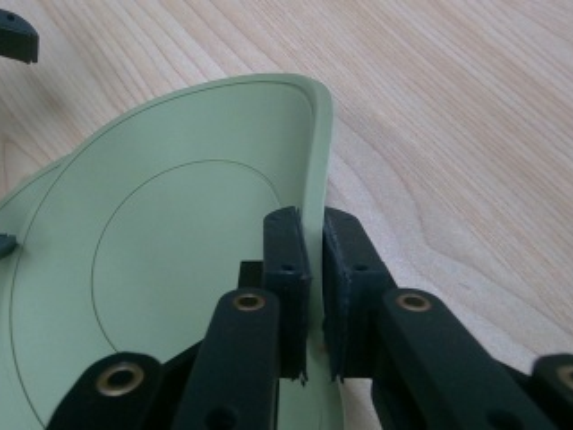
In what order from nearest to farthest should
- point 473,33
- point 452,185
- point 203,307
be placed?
point 203,307 < point 452,185 < point 473,33

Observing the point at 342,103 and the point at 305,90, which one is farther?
the point at 342,103

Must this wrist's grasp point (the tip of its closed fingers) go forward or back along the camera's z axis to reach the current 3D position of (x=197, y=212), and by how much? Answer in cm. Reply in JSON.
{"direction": "forward", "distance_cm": 3.7}

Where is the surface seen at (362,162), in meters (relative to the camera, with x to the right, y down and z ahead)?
(0.033, -0.023, 0.169)

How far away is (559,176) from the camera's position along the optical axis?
0.157m

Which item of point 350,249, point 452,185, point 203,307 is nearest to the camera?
point 350,249

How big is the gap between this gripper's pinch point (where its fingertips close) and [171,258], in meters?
0.058

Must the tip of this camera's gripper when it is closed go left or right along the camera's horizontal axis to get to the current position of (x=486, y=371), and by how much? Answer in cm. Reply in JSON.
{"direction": "right", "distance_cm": 2.2}

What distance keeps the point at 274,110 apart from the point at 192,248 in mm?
63

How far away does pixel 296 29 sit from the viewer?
19.9cm

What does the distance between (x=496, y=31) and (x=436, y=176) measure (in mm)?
82

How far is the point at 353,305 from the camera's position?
0.250 ft

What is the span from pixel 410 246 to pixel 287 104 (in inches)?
2.90

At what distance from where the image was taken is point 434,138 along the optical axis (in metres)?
0.169

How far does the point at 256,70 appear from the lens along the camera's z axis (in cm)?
19.3

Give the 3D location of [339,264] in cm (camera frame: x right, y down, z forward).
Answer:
(1.1, 1.0, 8.0)

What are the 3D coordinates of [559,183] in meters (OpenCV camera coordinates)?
(0.107, -0.012, 0.156)

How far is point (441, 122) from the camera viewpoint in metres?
0.171

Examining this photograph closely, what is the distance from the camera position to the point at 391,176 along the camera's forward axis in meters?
0.165

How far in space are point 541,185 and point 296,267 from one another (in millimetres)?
128

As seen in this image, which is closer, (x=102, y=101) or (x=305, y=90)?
(x=305, y=90)

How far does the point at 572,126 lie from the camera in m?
0.163

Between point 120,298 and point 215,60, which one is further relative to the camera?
point 215,60

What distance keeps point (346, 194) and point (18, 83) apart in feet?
0.627

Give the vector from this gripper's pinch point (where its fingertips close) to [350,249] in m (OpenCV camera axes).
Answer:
(0.009, 0.001, -0.028)

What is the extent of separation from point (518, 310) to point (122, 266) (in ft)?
0.481

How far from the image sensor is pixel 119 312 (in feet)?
0.457
